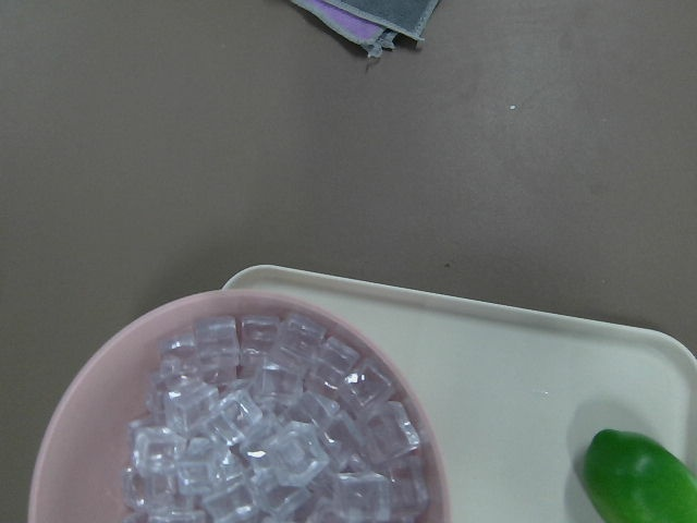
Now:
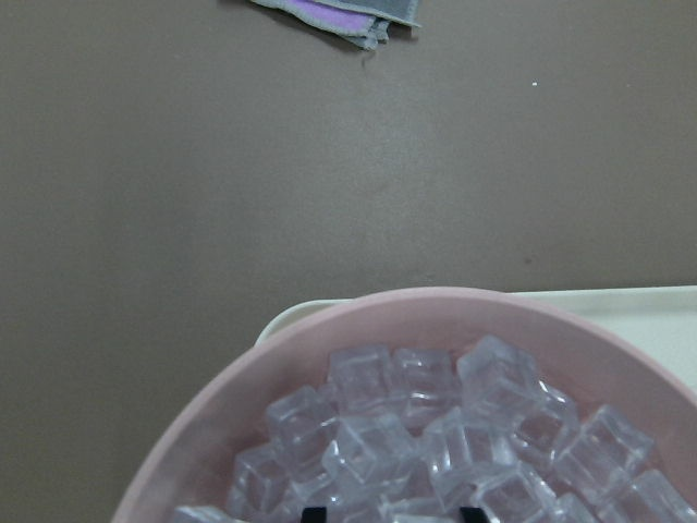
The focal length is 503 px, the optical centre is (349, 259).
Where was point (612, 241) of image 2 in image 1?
[524, 264]
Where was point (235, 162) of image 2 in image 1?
[245, 143]
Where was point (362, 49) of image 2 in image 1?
[367, 56]
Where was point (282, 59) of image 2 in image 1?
[302, 57]
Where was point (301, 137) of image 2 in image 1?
[298, 129]
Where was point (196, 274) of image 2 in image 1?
[199, 224]
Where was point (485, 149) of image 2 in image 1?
[444, 164]
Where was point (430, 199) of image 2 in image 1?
[383, 199]
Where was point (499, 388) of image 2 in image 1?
[325, 359]
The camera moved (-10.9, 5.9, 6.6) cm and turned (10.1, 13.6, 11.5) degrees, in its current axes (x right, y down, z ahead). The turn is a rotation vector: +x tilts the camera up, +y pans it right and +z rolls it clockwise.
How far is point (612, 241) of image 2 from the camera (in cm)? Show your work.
In image 1: (524, 264)
Lens distortion: small
Corrected for the turn = (524, 264) rotated by (-10.1, -13.6, -11.5) degrees = (406, 329)
Disparity in x = 406 - 612 = -206 px
Pixels from centre = 406 - 349 = 57 px
Depth = (focal length * move right - pixels from centre * move ahead) / disparity = (503 * (-10.9) - 57 * 6.6) / (-206) = (-5482.7 - 376.2) / (-206) = -5858.9 / (-206) = 28.4 cm
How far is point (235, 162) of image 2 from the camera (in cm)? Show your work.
In image 1: (245, 143)
Lens distortion: small
Corrected for the turn = (245, 143) rotated by (-10.1, -13.6, -11.5) degrees = (102, 264)
Disparity in x = 102 - 235 = -133 px
Pixels from centre = 102 - 349 = -247 px
Depth = (focal length * move right - pixels from centre * move ahead) / disparity = (503 * (-10.9) - (-247) * 6.6) / (-133) = (-5482.7 - (-1630.2)) / (-133) = -3852.5 / (-133) = 29.0 cm
